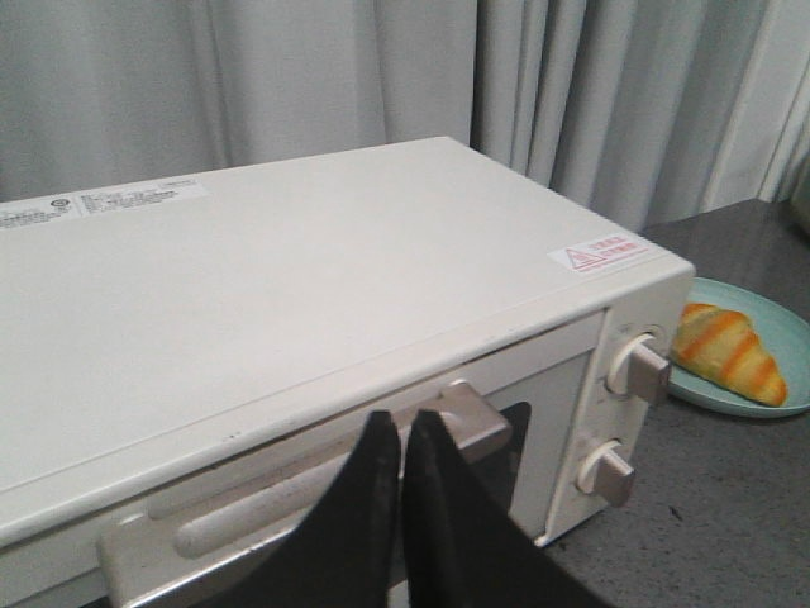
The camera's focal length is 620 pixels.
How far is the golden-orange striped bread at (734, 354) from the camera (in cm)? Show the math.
True span ~ 6.1 cm
Opposite edges: (721, 385), (749, 320)
Span in the image = sqrt((749 - 721)**2 + (385 - 320)**2) = 71 px
Distance from the camera = focal length * true span / span in the image = 620 * 6.1 / 71 = 53.3 cm
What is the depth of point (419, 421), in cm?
10.6
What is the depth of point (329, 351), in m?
0.223
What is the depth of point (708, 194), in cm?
84.0
